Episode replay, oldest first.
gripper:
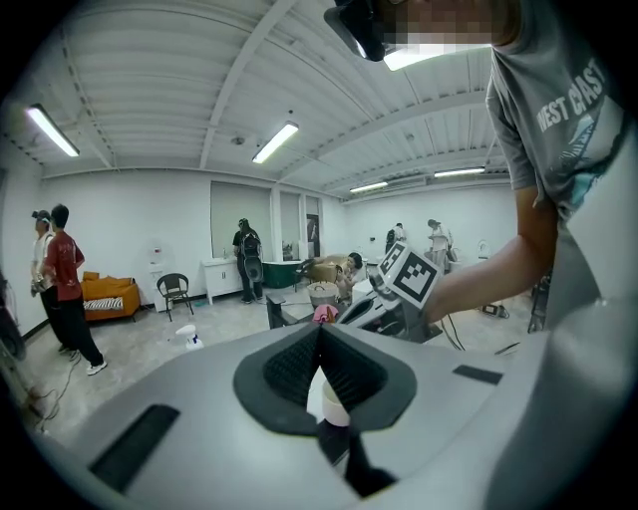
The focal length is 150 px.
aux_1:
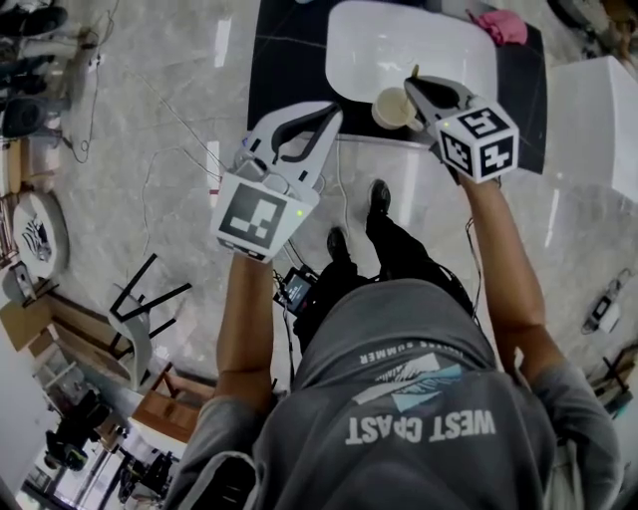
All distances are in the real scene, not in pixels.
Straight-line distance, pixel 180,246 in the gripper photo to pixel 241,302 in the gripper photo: 1.6 meters.
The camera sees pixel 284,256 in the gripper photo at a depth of 4.1 meters.
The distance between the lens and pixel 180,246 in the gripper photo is 2.3 meters.
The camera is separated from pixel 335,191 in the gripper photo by 4.5 meters.
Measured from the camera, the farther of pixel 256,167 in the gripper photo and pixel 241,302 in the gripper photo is pixel 256,167 in the gripper photo.
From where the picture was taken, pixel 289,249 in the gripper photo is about 4.2 meters away.
